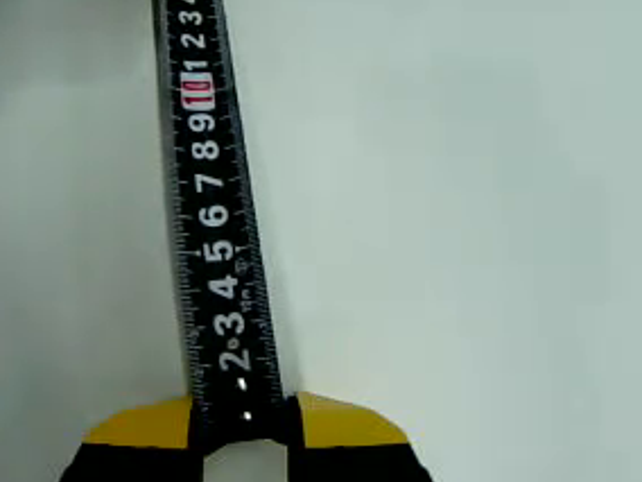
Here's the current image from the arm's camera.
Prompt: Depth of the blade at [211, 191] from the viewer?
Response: about 12.5 centimetres

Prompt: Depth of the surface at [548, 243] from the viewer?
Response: about 15.2 centimetres

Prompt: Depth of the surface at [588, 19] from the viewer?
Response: about 17.7 centimetres

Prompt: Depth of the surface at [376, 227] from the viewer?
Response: about 14.5 centimetres

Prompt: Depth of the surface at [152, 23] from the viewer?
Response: about 14.9 centimetres

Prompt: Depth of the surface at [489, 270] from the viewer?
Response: about 14.7 centimetres

